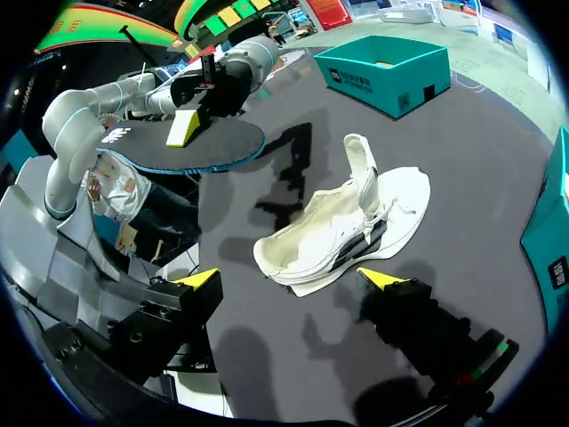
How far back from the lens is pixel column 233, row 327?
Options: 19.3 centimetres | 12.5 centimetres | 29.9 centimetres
29.9 centimetres

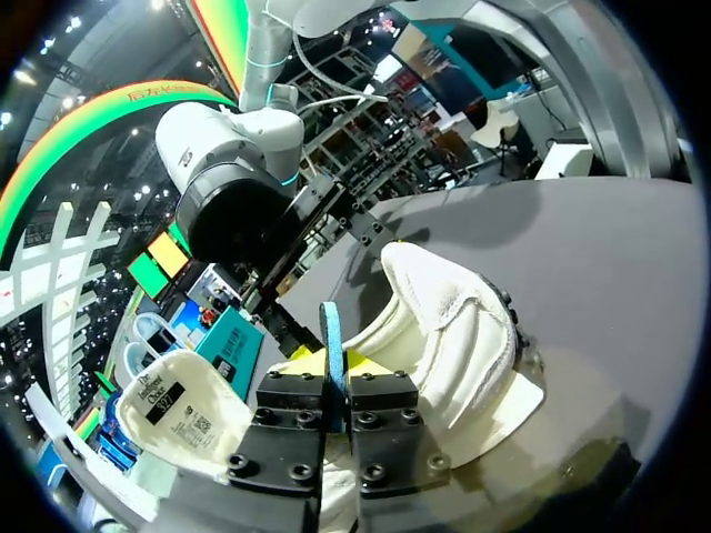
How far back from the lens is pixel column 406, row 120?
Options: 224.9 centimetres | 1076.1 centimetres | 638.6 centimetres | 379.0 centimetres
224.9 centimetres

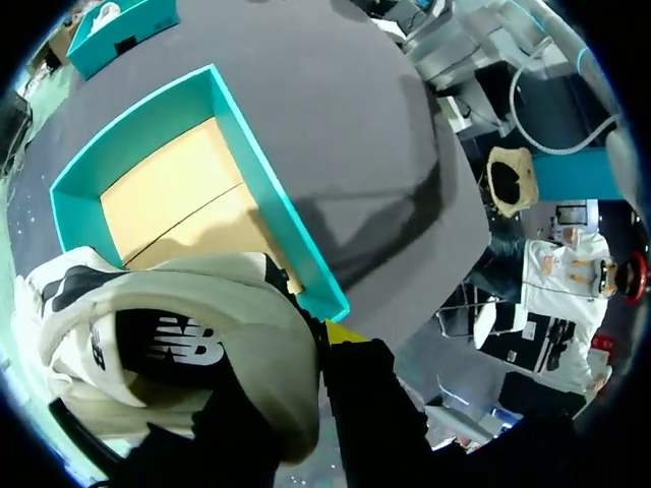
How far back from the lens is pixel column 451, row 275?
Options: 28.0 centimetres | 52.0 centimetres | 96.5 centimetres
52.0 centimetres

